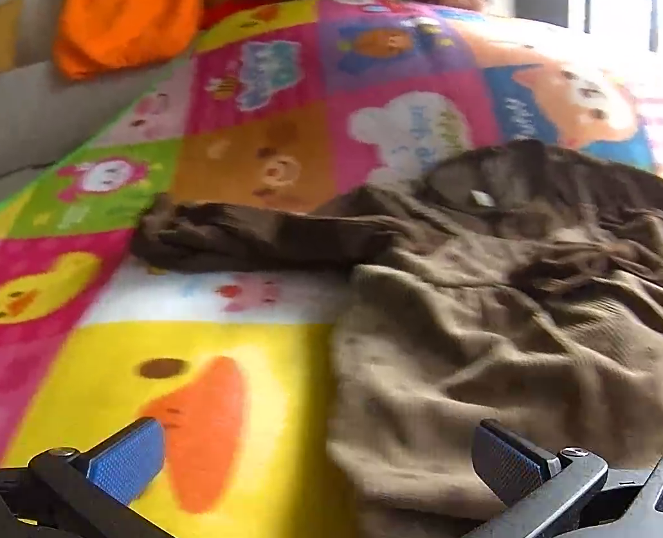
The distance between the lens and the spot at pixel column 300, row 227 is 38 centimeters.
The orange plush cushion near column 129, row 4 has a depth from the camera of 100 centimeters.
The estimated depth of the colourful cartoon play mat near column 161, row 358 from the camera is 29 centimeters.
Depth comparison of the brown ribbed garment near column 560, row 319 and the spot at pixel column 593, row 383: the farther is the brown ribbed garment near column 560, row 319.
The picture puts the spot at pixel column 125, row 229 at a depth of 50 centimeters.
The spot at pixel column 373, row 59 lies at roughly 61 centimeters from the camera.
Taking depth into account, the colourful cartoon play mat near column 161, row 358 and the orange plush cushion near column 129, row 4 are 108 centimeters apart.
